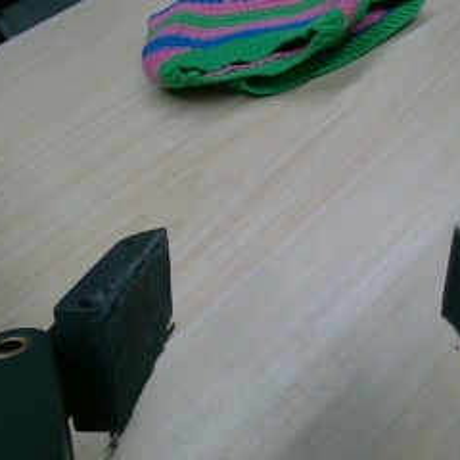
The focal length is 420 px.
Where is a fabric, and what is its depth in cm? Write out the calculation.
Location: (253, 46)
Edges: (144, 47), (372, 47)
Apparent size = 372 − 144 = 228 px
Real size ≈ 15.6 cm
Distance from the camera = focal length × real size ÷ apparent size = 420 × 15.6 ÷ 228 = 28.7 cm
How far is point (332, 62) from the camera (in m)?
0.267
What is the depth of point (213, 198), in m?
0.218
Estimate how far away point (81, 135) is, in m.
0.284
